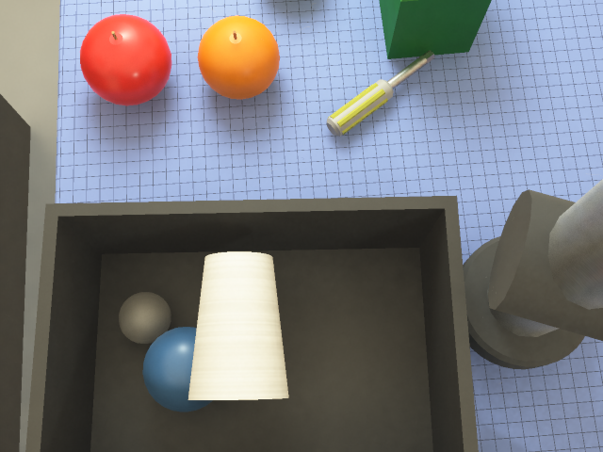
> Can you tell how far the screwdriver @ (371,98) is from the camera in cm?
64.9 centimeters
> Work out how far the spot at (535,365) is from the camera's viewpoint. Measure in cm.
57.3 centimeters
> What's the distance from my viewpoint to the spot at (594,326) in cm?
45.2 centimeters
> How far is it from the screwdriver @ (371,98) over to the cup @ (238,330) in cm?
26.6 centimeters
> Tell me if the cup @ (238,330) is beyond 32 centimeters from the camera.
Yes
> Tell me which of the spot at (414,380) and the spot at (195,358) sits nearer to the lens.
The spot at (195,358)
